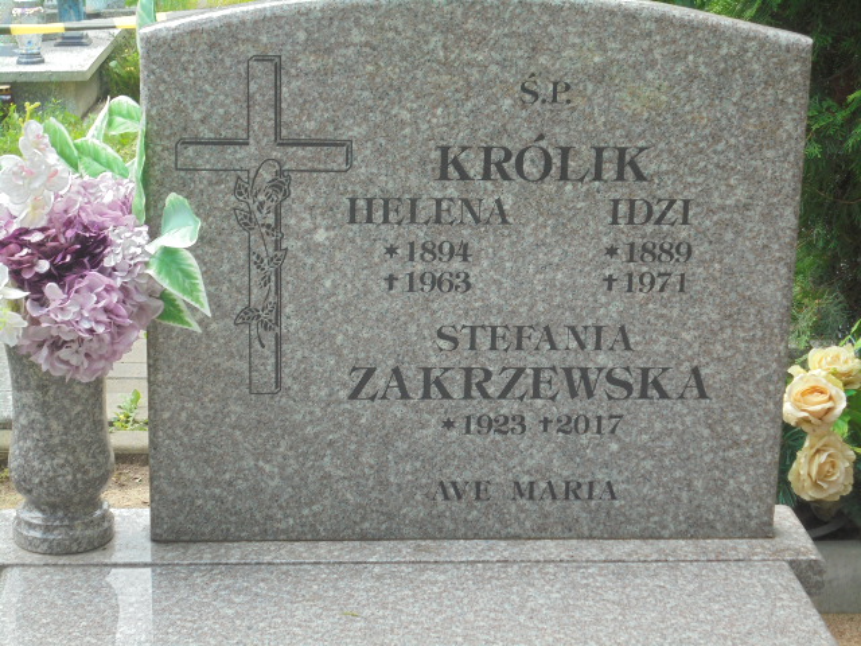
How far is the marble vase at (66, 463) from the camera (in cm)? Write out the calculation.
Endpoints: (18, 349), (23, 549)
Real size ≈ 23.8 cm
Size in pixels = √((23 − 18)² + (549 − 349)²) = 200 px
Focal length ≈ 1810 px
Distance from the camera = focal length × real size / size in pixels = 1810 × 23.8 / 200 = 215.4 cm
